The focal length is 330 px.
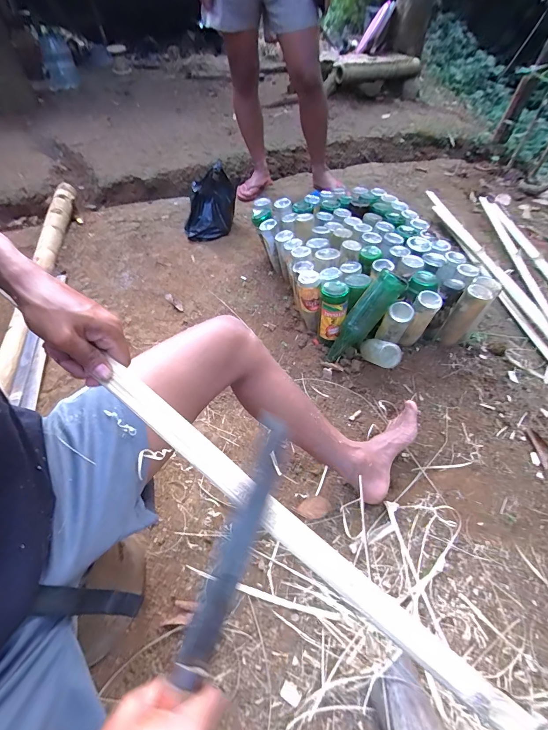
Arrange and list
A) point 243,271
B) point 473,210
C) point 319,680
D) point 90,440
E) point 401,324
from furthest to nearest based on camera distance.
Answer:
point 473,210
point 243,271
point 401,324
point 319,680
point 90,440

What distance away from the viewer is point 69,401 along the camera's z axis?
45.9cm

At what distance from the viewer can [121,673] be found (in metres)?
0.545

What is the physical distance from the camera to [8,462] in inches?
11.64

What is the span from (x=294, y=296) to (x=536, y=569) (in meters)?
0.871

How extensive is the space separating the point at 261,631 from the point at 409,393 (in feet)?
1.974

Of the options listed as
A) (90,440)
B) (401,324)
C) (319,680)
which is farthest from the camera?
(401,324)

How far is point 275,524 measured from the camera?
1.090 feet

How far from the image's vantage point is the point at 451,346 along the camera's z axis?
37.25 inches

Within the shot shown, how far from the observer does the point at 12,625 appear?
28.3 centimetres

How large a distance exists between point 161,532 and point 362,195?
1.199m

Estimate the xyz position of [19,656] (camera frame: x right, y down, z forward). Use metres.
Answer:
(-0.230, 0.263, 0.301)

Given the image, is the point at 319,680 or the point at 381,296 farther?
the point at 381,296

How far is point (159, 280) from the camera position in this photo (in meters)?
1.265

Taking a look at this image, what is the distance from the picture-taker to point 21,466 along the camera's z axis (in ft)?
1.013

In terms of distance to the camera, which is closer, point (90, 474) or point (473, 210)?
point (90, 474)

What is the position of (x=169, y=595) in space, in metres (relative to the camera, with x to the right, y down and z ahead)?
(-0.191, 0.421, 0.610)

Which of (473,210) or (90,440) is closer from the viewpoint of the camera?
(90,440)

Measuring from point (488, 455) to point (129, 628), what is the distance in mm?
794

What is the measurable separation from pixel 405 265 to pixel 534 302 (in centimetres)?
50.4

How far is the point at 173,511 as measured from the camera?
70.2 centimetres

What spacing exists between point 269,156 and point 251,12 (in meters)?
0.889

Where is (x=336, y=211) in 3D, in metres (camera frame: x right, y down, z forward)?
(0.211, -0.517, 1.121)
